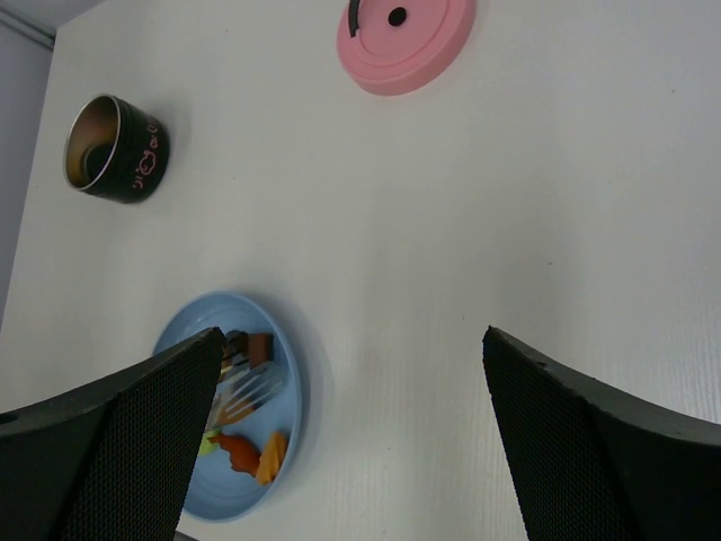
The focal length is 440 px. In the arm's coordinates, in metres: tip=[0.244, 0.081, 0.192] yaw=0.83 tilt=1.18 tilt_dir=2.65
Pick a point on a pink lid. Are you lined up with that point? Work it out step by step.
Pink lid: at (407, 40)
Spot straight below the gripper: (489, 357)
Error right in the picture ≈ -0.042 m
Error up in the picture ≈ 0.256 m
Picture right, in the arm's axes = (cos(yaw), sin(yaw)) = (cos(0.83), sin(0.83)) = (0.675, 0.738)
Picture up, in the arm's axes = (-sin(yaw), cos(yaw)) = (-0.738, 0.675)
Move = error right * picture right + error up * picture up = -0.042 * (0.675, 0.738) + 0.256 * (-0.738, 0.675) = (-0.217, 0.142) m
Goal = tip + move = (0.244, 0.081) + (-0.217, 0.142) = (0.027, 0.223) m
Length of the move = sqrt((-0.217)^2 + 0.142^2) = 0.259 m
Lined up (within 0.02 m)? 0.259 >= 0.02, so no
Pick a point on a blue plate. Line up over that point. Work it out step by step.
Blue plate: at (221, 493)
Spot straight below the gripper: (489, 357)
Error right in the picture ≈ -0.245 m
Error up in the picture ≈ -0.114 m
Picture right, in the arm's axes = (cos(yaw), sin(yaw)) = (cos(0.83), sin(0.83)) = (0.675, 0.738)
Picture up, in the arm's axes = (-sin(yaw), cos(yaw)) = (-0.738, 0.675)
Move = error right * picture right + error up * picture up = -0.245 * (0.675, 0.738) + (-0.114) * (-0.738, 0.675) = (-0.081, -0.258) m
Goal = tip + move = (0.244, 0.081) + (-0.081, -0.258) = (0.163, -0.177) m
Length of the move = sqrt((-0.081)^2 + (-0.258)^2) = 0.270 m
Lined up before the move (within 0.02 m)? 0.270 >= 0.02, so no
